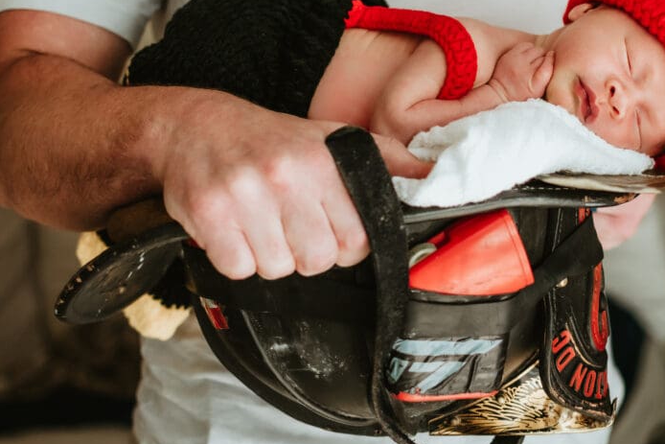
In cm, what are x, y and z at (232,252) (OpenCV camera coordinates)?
(-7, 2, 58)

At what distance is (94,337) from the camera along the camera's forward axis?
2.40 m

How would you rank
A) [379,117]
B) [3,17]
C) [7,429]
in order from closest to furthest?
[379,117] → [3,17] → [7,429]

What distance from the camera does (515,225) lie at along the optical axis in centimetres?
63

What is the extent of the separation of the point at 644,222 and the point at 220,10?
1.87m

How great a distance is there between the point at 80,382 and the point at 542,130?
198cm

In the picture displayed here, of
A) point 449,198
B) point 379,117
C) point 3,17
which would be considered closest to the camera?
point 449,198

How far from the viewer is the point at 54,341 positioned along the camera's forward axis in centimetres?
249

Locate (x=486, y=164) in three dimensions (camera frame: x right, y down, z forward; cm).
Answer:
(11, -4, 61)

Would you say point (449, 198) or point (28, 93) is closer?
point (449, 198)

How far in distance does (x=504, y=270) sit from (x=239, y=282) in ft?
0.65

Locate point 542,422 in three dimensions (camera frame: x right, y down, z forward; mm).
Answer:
(176, 167, 733)

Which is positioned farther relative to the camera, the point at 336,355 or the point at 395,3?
the point at 395,3

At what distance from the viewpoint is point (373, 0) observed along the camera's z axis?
82 centimetres

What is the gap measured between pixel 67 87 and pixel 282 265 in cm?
31

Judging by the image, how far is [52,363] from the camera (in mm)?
2416

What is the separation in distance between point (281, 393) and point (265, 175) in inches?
10.2

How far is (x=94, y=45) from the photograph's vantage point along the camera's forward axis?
2.96 feet

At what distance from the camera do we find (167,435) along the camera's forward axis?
937 millimetres

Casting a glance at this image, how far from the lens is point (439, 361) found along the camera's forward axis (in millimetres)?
657

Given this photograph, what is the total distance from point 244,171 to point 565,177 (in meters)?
0.24

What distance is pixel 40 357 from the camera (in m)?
2.43

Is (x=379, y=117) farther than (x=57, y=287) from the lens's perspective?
No
